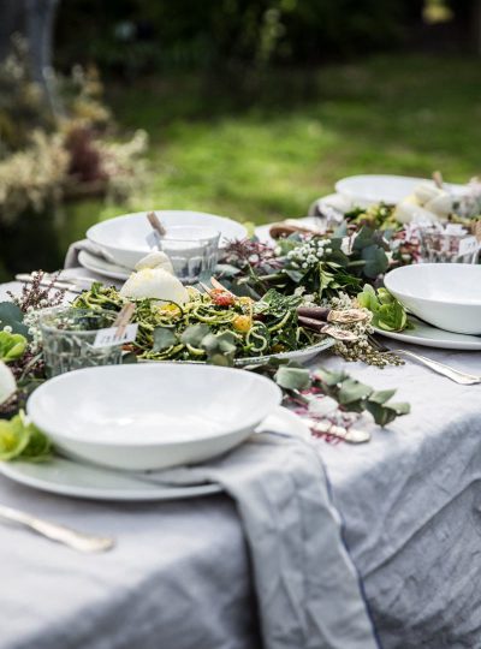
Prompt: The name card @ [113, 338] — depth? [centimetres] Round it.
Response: Approximately 156 cm.

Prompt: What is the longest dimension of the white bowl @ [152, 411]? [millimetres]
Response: I'd guess 238 mm.

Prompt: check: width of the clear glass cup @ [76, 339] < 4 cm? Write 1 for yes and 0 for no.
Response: 0

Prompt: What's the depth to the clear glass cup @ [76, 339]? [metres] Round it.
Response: The depth is 1.56 m.

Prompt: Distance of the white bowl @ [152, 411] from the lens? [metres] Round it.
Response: I'd estimate 1.49 m.

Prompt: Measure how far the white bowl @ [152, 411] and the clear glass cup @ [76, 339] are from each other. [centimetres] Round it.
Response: Around 12 cm, point to point.

